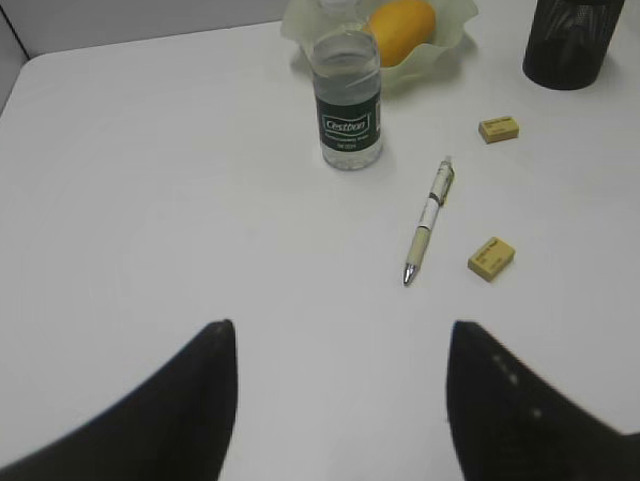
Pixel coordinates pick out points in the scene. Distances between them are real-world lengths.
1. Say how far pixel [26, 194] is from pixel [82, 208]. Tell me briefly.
Around 63 millimetres, point to point.
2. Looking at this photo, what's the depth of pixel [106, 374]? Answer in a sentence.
It's about 369 millimetres away.
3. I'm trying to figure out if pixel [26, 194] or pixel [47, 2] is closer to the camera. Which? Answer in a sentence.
Pixel [26, 194] is nearer.
